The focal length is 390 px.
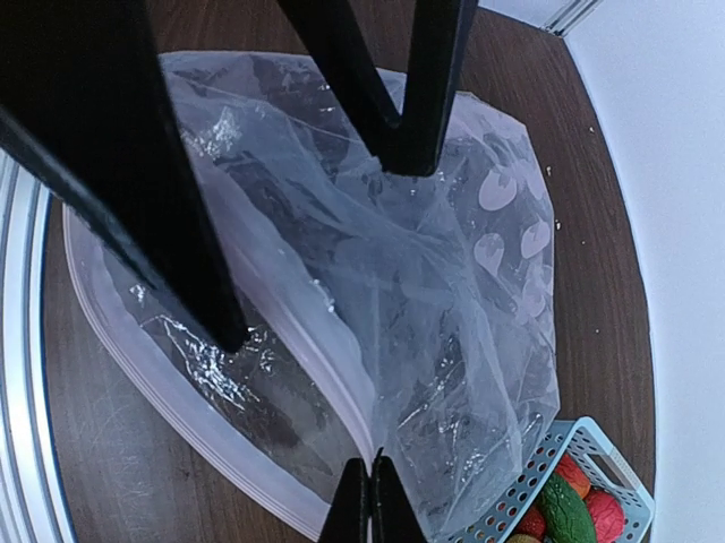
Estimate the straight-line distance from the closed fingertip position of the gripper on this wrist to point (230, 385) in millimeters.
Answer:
128

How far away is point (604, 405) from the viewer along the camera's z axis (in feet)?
1.286

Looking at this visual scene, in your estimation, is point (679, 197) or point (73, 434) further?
point (679, 197)

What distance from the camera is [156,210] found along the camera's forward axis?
1.33 inches

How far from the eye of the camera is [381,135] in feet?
0.307

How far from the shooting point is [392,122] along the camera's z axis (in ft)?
0.300

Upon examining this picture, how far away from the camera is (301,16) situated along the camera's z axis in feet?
0.272

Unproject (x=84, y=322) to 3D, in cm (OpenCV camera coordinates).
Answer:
(-22.0, 4.2, 24.0)

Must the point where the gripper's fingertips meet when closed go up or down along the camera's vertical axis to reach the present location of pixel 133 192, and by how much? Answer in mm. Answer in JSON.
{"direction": "up", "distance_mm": 62}

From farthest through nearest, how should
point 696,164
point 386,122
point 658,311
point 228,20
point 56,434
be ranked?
1. point 658,311
2. point 696,164
3. point 228,20
4. point 56,434
5. point 386,122

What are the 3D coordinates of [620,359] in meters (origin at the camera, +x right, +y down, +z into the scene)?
(0.327, 0.117, 0.415)

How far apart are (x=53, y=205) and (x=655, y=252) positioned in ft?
2.390

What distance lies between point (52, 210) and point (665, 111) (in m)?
0.753

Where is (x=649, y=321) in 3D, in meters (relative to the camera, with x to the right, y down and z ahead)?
(0.413, 0.077, 0.456)

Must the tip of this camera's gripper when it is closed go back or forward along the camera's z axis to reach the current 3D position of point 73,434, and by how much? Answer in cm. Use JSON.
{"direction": "forward", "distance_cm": 12.5}

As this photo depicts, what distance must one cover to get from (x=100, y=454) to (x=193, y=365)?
0.487 ft

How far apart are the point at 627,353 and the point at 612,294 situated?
84mm

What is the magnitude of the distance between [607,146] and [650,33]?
212 mm

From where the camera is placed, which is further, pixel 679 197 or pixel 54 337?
pixel 679 197

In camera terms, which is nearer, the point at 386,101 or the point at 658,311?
the point at 386,101

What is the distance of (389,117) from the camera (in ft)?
0.300

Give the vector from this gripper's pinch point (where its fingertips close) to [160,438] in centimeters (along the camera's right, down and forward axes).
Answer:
(-15.9, 7.4, 15.1)

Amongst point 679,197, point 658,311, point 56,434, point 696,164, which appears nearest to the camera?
point 56,434

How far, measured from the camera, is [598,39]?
50.5cm

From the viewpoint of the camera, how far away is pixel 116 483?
0.221 m

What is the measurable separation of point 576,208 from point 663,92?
0.860 feet

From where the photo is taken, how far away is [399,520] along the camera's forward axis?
0.062 metres
